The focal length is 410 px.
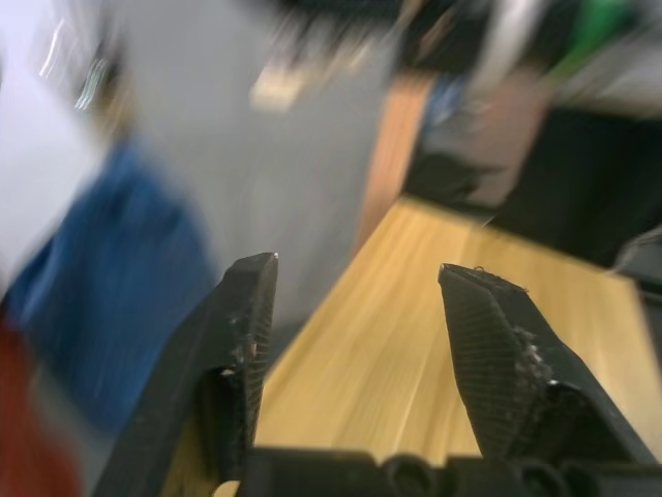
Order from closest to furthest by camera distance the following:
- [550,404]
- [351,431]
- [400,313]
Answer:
[550,404] < [351,431] < [400,313]

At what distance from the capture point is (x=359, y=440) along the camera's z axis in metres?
0.30

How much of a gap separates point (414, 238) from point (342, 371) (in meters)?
0.26

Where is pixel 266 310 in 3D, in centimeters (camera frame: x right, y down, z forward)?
(-1.3, 1.3, 8.3)

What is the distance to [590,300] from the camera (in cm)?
45.8

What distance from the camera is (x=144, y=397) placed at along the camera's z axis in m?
0.06

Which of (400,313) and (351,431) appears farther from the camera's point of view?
(400,313)

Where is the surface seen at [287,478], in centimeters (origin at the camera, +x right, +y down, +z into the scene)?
(-0.5, 3.0, 5.2)

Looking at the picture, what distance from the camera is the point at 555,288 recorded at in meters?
0.47

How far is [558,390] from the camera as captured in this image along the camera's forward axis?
62 millimetres

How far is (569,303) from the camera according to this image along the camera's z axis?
45.1cm

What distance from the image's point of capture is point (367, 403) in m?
0.33

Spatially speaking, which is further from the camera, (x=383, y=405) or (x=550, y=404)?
(x=383, y=405)

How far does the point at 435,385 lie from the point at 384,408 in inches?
2.03

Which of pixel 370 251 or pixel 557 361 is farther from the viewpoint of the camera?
pixel 370 251

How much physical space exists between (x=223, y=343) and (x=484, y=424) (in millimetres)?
51

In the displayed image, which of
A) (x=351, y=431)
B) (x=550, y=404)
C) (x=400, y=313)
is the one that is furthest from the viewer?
(x=400, y=313)

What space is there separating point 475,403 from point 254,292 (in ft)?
0.16

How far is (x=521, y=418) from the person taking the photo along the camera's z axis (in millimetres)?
65

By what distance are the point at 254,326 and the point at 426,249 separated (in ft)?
1.59

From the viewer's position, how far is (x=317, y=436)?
301 millimetres

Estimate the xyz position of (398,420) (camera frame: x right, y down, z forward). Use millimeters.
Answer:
(53, 133, 312)
